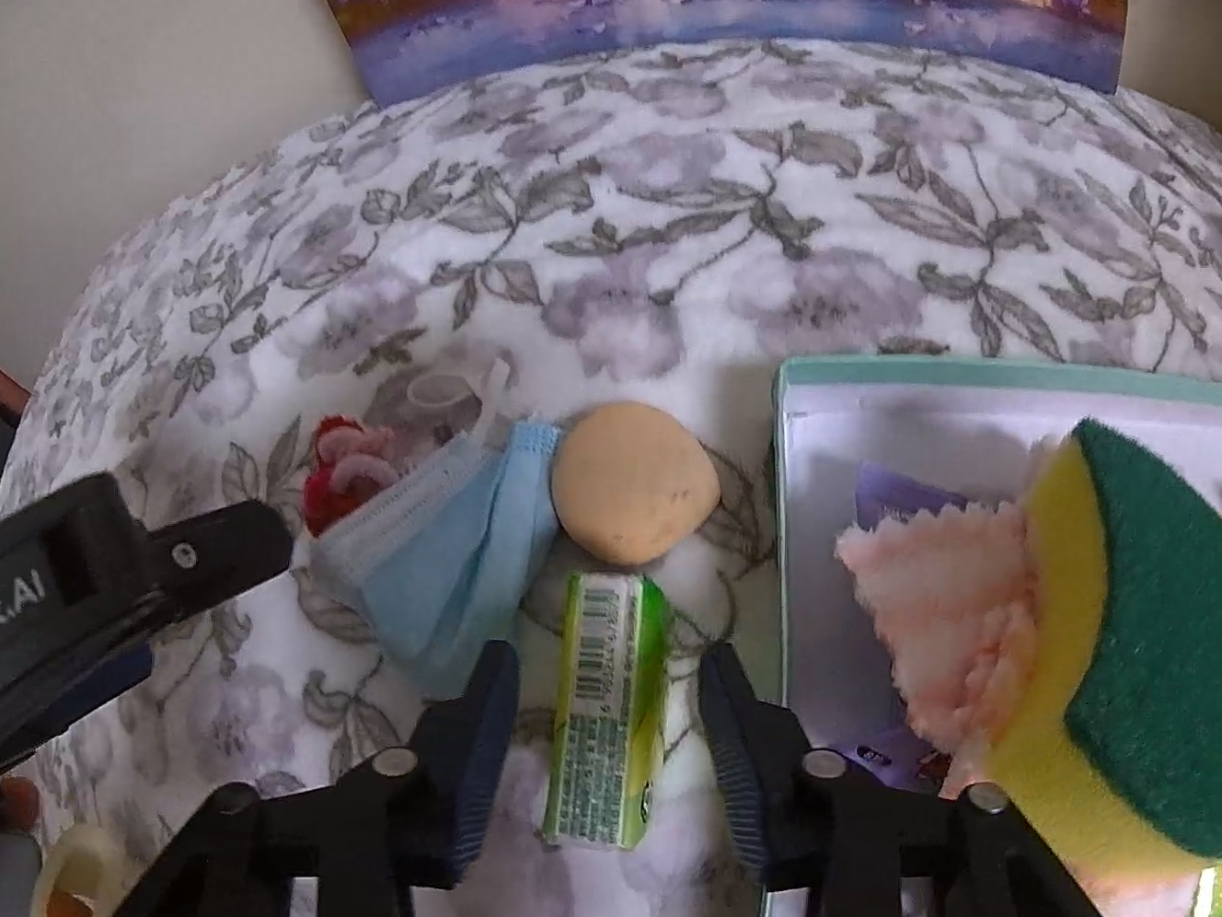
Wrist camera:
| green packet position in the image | <607, 715> |
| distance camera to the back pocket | no back pocket in view |
